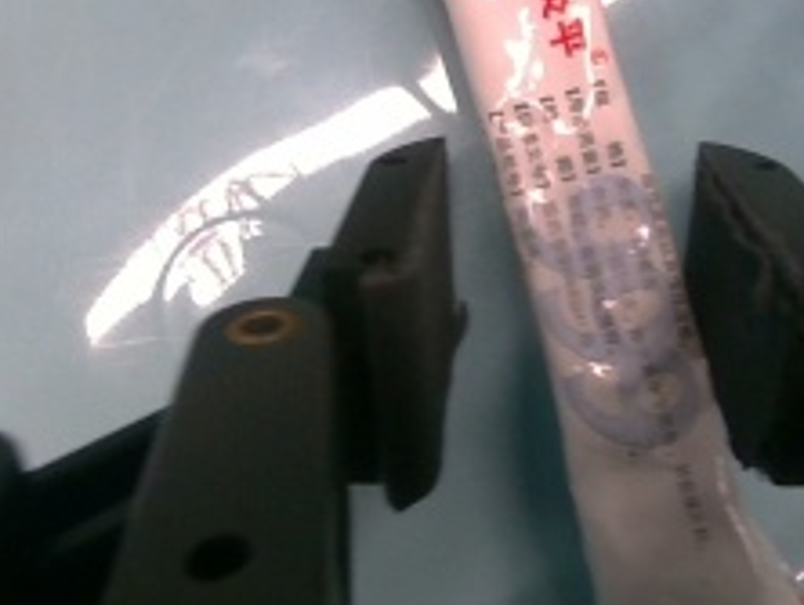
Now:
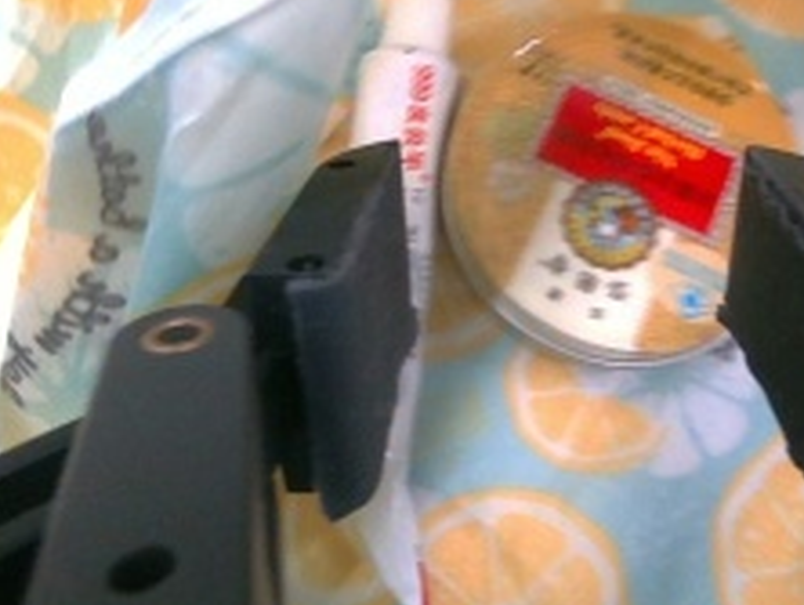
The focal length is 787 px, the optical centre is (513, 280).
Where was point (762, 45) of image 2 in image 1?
out of view
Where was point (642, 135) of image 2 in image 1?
out of view
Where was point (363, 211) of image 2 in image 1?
on the gripper
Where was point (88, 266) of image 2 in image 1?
moved
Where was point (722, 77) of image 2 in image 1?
out of view
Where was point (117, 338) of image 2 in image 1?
on the gripper
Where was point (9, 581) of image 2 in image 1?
on the gripper
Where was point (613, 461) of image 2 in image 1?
out of view
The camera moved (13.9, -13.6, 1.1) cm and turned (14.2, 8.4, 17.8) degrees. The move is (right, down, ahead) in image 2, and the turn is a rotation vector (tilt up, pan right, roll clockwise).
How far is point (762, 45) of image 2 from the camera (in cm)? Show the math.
Match in image 1: out of view, so can't triangulate
Depth by eye ~ 18.8 cm
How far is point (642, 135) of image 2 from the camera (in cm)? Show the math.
Match in image 1: out of view, so can't triangulate
Depth by eye ~ 15.1 cm
